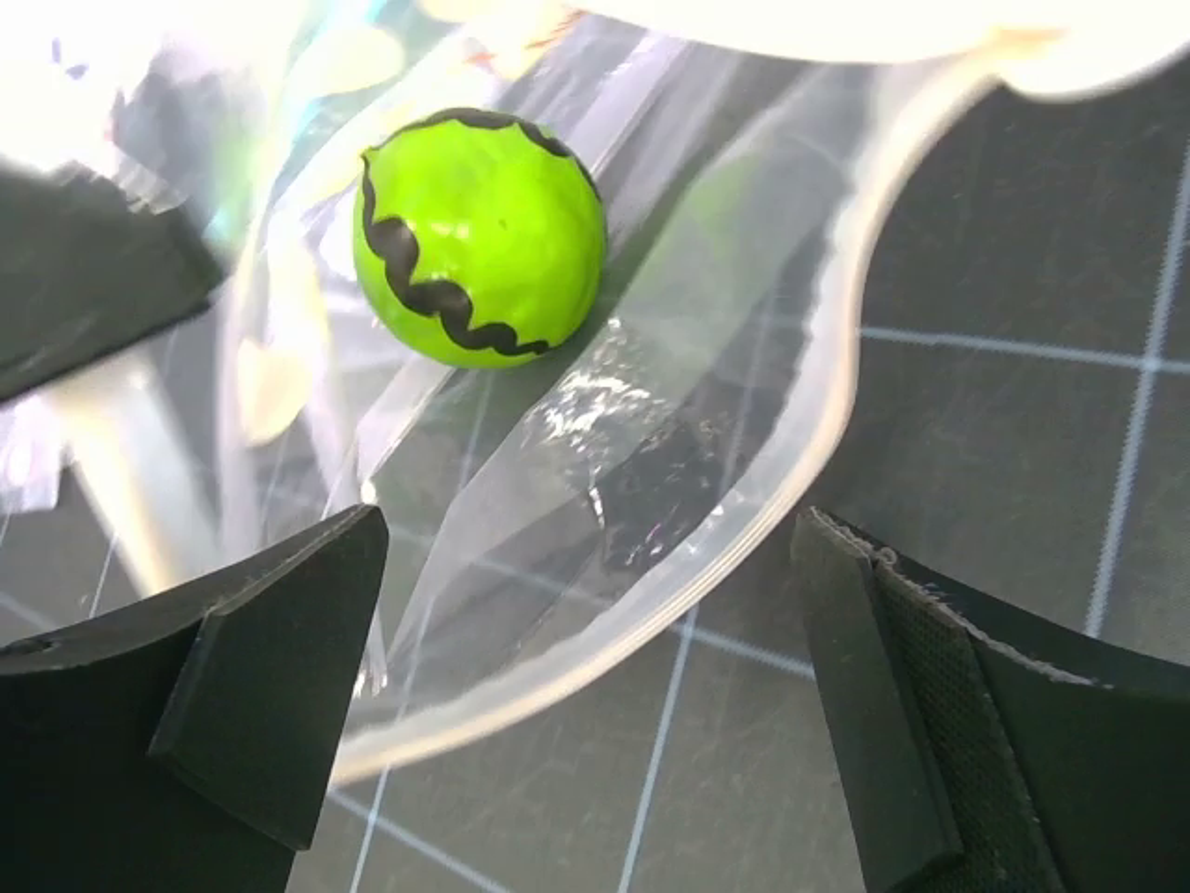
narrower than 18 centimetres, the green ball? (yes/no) yes
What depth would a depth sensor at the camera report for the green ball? about 21.2 centimetres
